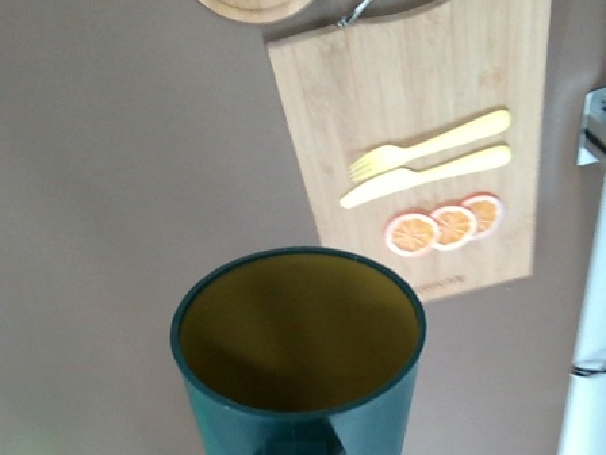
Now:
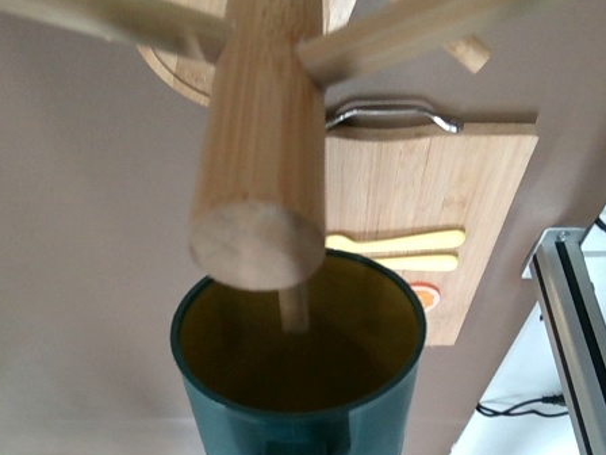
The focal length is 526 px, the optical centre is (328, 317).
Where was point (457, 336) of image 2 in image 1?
[532, 262]
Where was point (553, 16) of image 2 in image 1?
out of view
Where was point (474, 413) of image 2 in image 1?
[571, 380]
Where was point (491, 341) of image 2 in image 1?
[568, 267]
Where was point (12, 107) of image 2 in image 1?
[73, 73]
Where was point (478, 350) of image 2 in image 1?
[556, 282]
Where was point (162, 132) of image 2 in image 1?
[205, 68]
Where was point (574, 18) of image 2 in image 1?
out of view
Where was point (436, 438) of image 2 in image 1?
[539, 427]
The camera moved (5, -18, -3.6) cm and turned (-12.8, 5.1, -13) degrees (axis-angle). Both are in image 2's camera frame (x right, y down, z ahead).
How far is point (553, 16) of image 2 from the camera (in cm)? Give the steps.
In image 1: out of view, so can't triangulate
Estimated depth ≈ 34.2 cm
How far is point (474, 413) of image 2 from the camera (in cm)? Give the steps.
In image 1: (571, 380)
Lens distortion: small
Corrected for the turn = (571, 380) rotated by (12.8, -5.1, 13) degrees = (508, 308)
Parallax in y = 308 − 413 = -105 px
Pixels from centre = 308 − 317 = -9 px
Depth = (focal length × move down − pixels from centre × move ahead) / parallax = (526 × (-18) − (-9) × (-3.6)) / (-105) = (-9468 − 32.4) / (-105) = -9500.4 / (-105) = 90.5 cm
